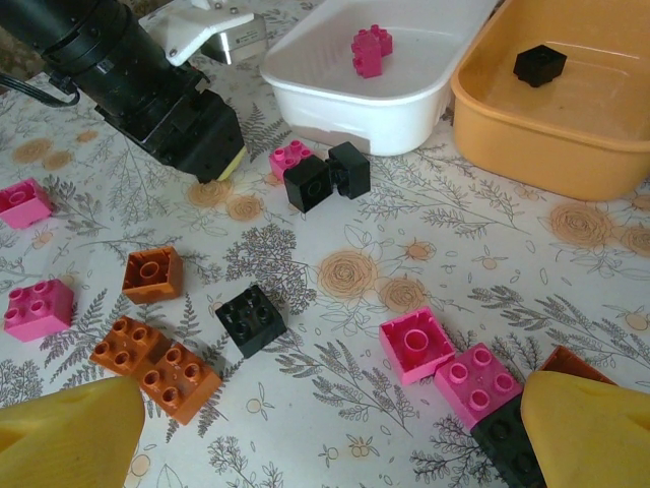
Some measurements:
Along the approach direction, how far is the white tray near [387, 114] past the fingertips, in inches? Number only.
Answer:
9.3
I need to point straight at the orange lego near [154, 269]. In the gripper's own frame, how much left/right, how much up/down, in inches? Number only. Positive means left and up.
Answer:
(4.7, -2.4)
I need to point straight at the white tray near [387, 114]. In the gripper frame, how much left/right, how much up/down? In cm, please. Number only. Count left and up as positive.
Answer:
(-4.5, 3.4)
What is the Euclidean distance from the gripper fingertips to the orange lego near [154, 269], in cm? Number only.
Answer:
21.9
